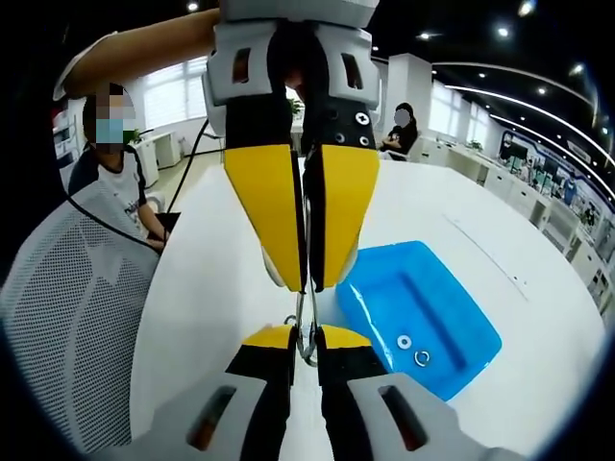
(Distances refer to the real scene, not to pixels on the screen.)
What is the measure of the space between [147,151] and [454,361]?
3.770m

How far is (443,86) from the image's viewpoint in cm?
313.6

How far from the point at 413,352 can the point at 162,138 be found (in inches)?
174.11

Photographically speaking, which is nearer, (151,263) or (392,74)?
(151,263)

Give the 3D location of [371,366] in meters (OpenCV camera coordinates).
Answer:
(0.024, 0.051, 0.064)

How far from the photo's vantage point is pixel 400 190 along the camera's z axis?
503 mm

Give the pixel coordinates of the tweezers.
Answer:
[312,309]

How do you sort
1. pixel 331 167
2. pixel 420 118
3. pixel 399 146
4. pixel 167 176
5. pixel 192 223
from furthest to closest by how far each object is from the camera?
pixel 420 118 > pixel 167 176 > pixel 399 146 > pixel 192 223 > pixel 331 167

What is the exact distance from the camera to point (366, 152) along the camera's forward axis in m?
0.063

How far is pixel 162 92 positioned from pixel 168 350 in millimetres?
5070

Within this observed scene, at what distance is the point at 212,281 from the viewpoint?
0.226 metres

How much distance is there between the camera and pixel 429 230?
34.7cm

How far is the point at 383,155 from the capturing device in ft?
6.410

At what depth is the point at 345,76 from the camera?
64mm

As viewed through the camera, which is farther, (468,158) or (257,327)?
(468,158)

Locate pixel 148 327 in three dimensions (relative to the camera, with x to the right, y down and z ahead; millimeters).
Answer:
(-180, 103, 156)

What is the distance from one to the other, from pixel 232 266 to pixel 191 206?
0.737 feet

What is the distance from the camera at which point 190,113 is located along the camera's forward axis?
320.4 cm
